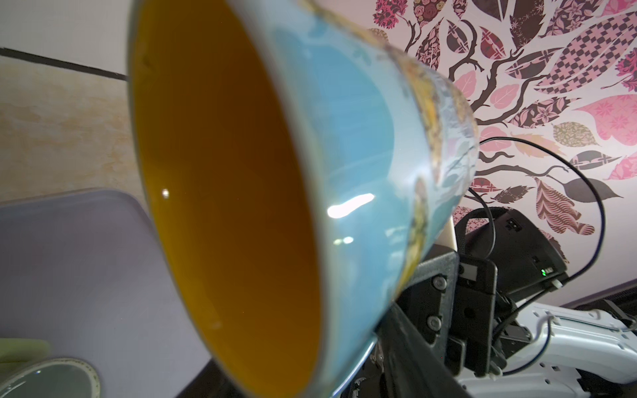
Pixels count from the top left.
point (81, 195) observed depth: 11 inches
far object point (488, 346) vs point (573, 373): Point (573, 373)
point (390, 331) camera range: 3 inches
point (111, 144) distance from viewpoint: 14 inches
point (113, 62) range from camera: 18 inches
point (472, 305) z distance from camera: 6 inches
